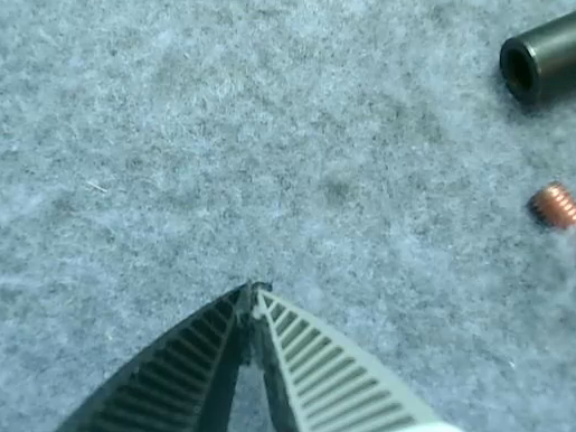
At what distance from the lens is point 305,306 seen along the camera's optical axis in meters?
0.136

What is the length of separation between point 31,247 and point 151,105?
52 mm

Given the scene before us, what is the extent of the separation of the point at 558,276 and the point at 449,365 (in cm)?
3.7

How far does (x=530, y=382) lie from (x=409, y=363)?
31 mm

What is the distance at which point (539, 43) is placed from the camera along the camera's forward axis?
0.126 meters

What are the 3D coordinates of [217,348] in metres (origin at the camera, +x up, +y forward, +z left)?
(-0.028, 0.105, 0.015)

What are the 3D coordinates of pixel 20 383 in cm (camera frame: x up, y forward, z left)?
(-4.6, 13.7, 7.3)

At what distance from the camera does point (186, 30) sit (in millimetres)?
146

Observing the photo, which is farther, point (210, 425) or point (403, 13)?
point (403, 13)

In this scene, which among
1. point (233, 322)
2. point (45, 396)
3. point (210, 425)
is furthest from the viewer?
point (45, 396)

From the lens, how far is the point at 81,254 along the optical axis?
0.140 metres

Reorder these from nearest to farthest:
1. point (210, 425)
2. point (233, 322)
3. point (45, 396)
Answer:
point (210, 425) → point (233, 322) → point (45, 396)

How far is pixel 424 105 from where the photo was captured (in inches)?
5.51

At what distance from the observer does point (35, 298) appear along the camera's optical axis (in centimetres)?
13.9

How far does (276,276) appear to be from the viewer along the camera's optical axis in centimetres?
13.7

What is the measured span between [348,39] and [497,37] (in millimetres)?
41

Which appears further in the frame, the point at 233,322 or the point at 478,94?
the point at 478,94

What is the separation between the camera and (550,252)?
134 millimetres

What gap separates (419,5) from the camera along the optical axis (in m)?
0.143

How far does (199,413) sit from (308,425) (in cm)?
1.9

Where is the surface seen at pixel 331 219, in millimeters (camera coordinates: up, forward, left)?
(-1, 138, -12)

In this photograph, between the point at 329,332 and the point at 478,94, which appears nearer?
the point at 329,332

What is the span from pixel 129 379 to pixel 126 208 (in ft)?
0.201
